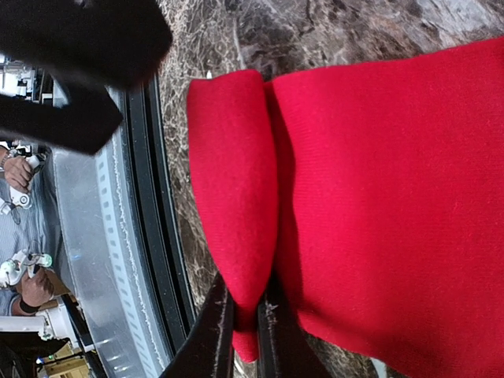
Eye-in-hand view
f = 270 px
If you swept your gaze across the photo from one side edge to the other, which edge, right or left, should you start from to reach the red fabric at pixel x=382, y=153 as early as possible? Right.
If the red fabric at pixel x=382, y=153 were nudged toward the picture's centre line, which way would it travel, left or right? Left.
